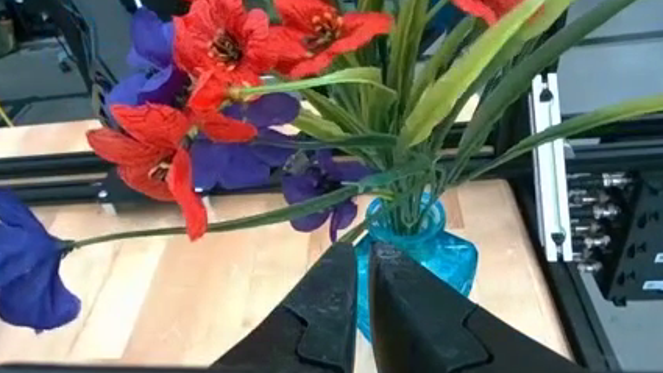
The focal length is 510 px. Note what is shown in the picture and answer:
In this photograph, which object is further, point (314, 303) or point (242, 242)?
point (242, 242)

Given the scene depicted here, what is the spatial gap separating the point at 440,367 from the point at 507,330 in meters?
0.013

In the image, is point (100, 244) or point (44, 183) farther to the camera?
point (44, 183)

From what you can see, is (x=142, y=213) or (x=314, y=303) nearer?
(x=314, y=303)

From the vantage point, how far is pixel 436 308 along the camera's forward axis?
7.5 centimetres

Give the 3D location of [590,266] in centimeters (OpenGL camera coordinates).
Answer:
(28.3, -8.7, -57.2)

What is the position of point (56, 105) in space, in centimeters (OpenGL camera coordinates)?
(-144.4, 42.6, -254.7)

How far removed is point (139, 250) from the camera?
1.575ft

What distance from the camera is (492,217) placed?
46.6 centimetres

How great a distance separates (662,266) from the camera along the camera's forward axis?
541mm

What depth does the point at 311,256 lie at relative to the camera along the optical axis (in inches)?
17.73

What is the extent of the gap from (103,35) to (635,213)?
1.720 ft

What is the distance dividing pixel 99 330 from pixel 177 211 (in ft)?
0.469

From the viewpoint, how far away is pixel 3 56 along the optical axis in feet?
10.301

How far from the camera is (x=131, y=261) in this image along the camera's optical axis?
468mm

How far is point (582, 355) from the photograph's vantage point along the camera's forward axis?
1.160 ft

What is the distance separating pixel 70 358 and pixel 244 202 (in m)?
0.209

